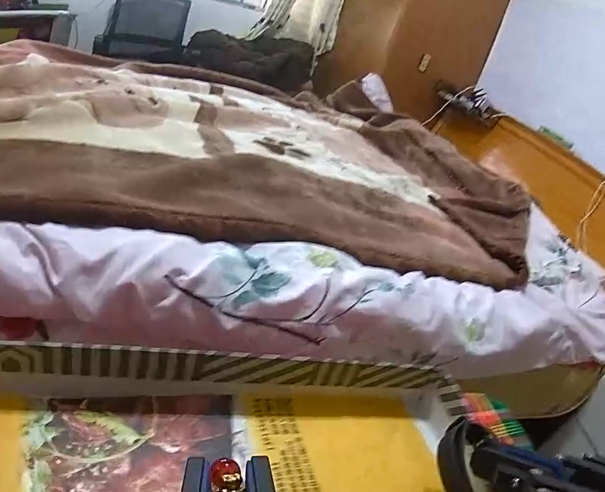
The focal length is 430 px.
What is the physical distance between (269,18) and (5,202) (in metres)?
2.371

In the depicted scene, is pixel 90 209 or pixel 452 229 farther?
pixel 452 229

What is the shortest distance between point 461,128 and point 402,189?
1.102 metres

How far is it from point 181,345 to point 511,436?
343 millimetres

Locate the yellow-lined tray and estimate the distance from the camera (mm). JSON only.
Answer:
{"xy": [173, 365], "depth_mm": 210}

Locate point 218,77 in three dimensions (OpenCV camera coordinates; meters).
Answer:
(-0.309, -0.712, 1.639)

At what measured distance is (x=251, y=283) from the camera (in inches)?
18.28

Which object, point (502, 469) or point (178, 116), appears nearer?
point (502, 469)

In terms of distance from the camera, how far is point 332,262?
0.544 metres

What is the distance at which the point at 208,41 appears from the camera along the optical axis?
2.092 metres

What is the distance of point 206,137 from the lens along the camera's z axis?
33.36 inches

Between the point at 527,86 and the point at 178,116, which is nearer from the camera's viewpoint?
the point at 178,116

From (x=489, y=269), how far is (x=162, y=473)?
813mm

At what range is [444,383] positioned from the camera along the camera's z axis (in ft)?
0.929

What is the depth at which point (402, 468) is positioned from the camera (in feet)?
0.777

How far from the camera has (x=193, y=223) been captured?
0.505 m

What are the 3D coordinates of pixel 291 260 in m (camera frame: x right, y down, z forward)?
(-0.013, 0.017, 0.522)

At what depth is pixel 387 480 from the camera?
0.224m
